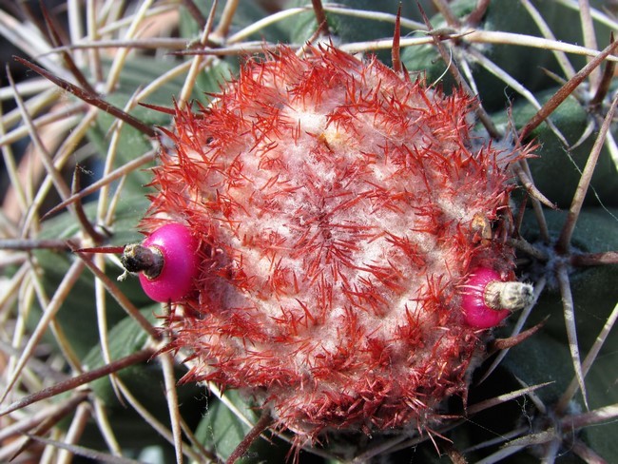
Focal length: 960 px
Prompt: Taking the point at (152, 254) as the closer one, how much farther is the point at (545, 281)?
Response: 2.3 cm

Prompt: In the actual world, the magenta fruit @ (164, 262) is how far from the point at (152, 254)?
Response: 0.3 cm

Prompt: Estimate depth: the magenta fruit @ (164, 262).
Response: 15.4 cm

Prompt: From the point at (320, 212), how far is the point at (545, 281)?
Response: 4.8 cm

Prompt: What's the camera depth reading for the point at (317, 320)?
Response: 15.4 cm

